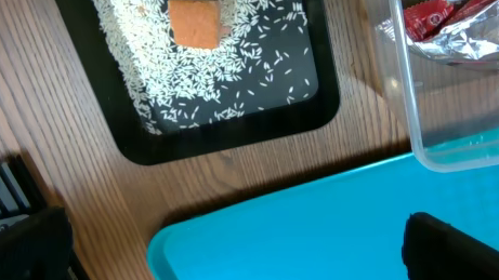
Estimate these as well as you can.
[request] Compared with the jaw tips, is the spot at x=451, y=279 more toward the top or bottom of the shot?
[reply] Bottom.
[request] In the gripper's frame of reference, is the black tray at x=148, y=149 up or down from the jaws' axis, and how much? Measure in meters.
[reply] 0.105 m down.
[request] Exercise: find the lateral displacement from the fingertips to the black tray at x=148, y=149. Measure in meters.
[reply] 0.080 m to the left.
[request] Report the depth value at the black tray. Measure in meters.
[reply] 0.314 m.
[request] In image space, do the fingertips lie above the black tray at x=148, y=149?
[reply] No.
